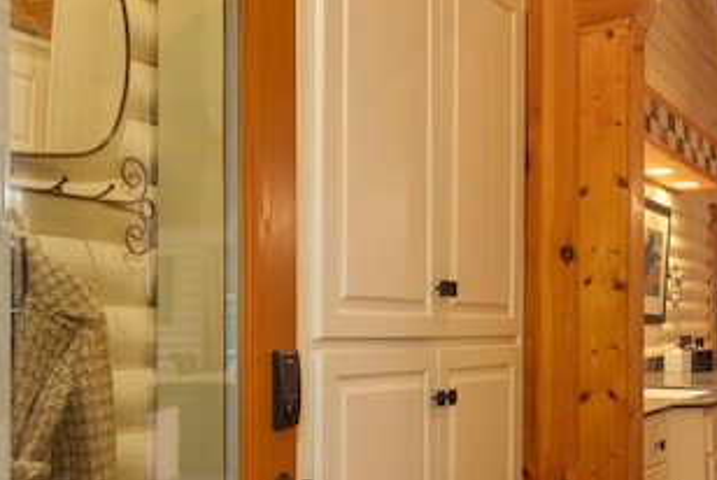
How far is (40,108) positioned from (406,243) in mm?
989

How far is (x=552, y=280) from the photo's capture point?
2.68 m

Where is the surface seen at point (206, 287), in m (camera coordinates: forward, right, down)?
(1.45, -0.26, 0.08)

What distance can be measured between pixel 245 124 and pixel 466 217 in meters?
1.08

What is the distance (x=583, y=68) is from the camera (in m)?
2.69

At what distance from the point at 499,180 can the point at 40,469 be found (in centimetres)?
169

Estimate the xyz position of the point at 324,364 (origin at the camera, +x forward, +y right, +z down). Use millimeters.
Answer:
(1734, -69, 250)

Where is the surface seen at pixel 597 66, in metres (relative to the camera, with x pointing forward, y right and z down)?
(2.67, 0.69, -0.50)

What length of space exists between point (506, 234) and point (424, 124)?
0.55m

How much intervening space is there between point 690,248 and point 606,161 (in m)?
3.90

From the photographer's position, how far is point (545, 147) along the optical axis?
8.95ft

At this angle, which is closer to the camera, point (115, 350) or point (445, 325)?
point (115, 350)

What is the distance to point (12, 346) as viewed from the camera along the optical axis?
1.09m

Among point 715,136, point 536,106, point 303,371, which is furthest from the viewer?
point 715,136

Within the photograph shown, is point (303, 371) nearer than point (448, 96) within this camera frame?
Yes

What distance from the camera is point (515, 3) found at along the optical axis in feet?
8.95

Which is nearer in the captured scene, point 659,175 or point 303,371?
point 303,371

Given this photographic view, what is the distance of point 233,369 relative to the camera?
4.61 ft

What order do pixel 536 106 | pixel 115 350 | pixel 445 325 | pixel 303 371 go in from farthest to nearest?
pixel 536 106 → pixel 445 325 → pixel 303 371 → pixel 115 350

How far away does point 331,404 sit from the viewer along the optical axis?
1.76 meters

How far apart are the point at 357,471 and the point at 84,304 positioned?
0.77 meters

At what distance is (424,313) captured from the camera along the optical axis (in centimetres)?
214

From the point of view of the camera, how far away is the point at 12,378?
1.11m
